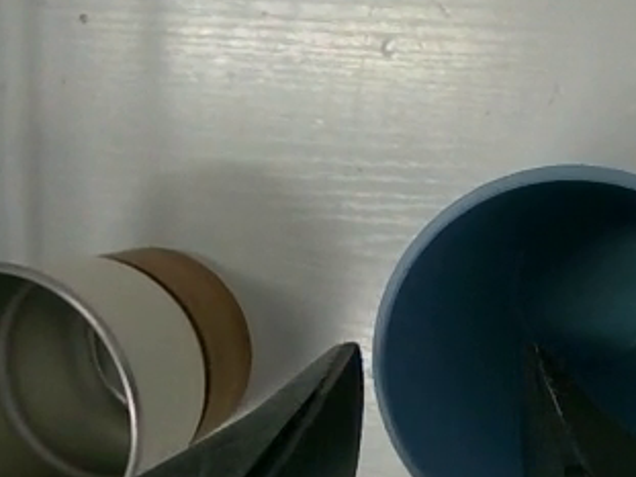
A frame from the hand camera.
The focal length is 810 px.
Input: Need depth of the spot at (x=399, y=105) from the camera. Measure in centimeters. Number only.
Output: 25.9
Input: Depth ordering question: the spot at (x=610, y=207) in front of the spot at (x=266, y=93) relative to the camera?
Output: Yes.
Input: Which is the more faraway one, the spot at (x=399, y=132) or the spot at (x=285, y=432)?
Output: spot at (x=399, y=132)
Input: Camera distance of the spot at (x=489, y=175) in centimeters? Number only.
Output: 25.0
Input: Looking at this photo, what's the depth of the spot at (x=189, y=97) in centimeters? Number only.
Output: 28.4
